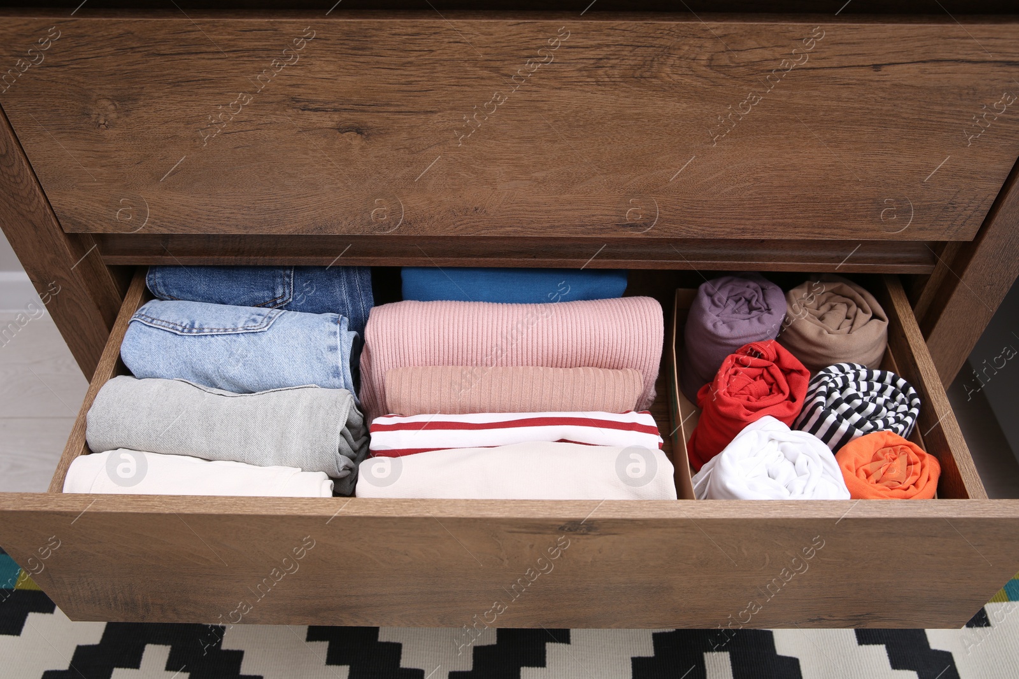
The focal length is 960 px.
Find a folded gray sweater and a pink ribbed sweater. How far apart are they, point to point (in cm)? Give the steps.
Folded gray sweater: at (232, 424), depth ≈ 79.1 cm
Pink ribbed sweater: at (511, 338), depth ≈ 85.8 cm
Difference across the image ≈ 24.0 cm
Depth difference = 85.8 − 79.1 = 6.7 cm
Straight-line distance = √(difference across the image² + depth difference²) = √(24.0² + 6.7²) = 24.9 cm
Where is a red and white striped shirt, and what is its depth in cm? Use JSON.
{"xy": [509, 431], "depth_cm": 80.5}
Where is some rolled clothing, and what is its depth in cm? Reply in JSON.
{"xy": [522, 473], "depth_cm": 76.3}
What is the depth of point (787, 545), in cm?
69.4
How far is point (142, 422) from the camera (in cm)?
78.6
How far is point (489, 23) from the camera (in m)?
0.667
